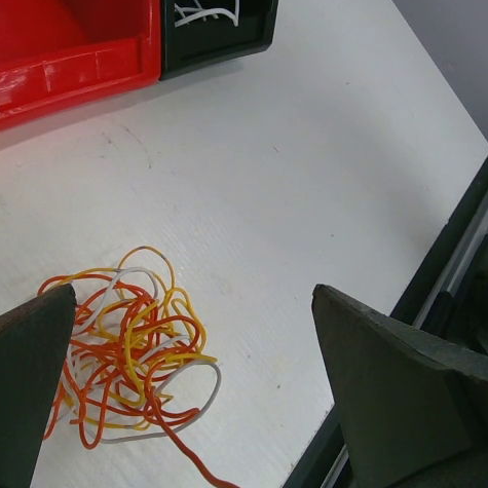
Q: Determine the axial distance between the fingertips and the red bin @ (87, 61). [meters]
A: ~0.129 meters
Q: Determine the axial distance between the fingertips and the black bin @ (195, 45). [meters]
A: ~0.186 meters
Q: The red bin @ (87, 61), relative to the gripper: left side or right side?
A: Left
